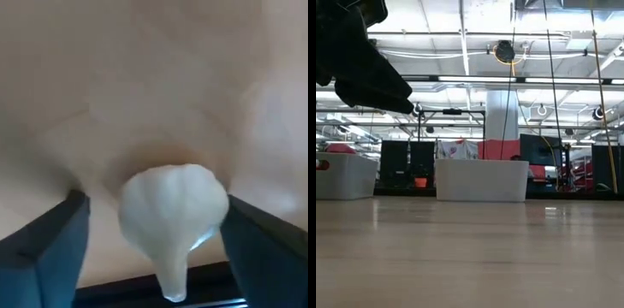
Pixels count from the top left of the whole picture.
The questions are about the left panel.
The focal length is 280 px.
1. how much to nudge the hand left or right for the single garlic bulb @ (x=175, y=213)
(in millimeters) No need to be exact. Tell me briefly.
Should be 3 mm right.
